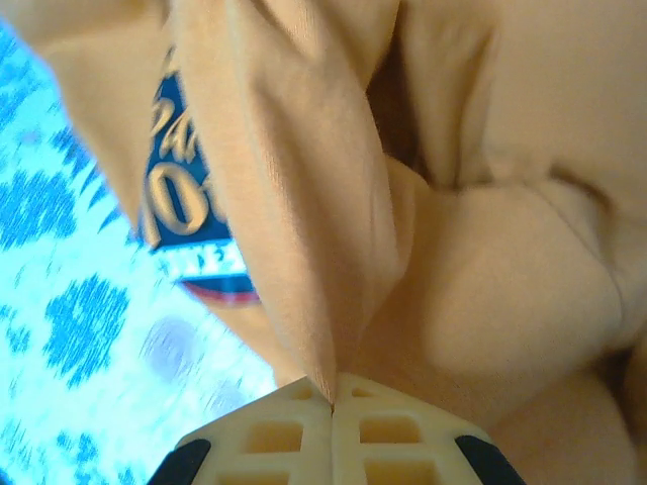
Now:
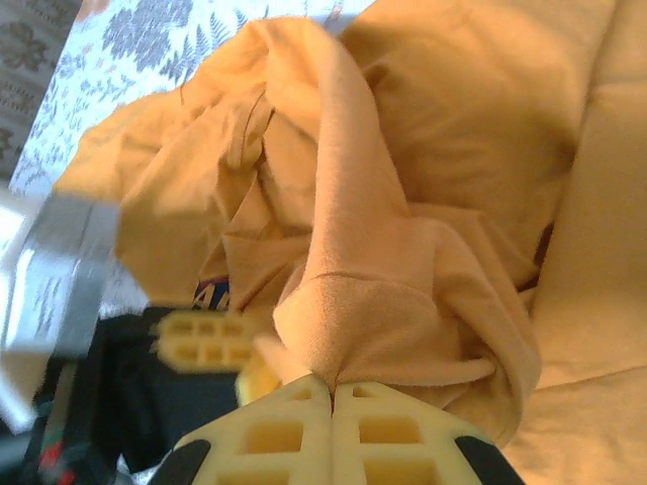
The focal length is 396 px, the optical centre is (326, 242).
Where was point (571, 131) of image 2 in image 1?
out of view
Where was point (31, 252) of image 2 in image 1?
moved
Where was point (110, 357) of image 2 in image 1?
out of view
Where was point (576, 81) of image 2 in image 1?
out of view
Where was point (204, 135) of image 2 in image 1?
out of view
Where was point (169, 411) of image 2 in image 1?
out of view
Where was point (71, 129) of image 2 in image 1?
out of view
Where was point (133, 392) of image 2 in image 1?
out of view
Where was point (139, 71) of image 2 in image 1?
out of view
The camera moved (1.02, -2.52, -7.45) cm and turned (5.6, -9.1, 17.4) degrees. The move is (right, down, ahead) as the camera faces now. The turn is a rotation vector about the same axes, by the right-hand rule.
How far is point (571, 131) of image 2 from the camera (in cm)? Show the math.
Match in image 1: out of view, so can't triangulate
Depth by eye ~ 21.7 cm
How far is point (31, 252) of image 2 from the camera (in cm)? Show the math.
Match in image 1: it moved, so can't triangulate
Depth by eye ~ 11.5 cm
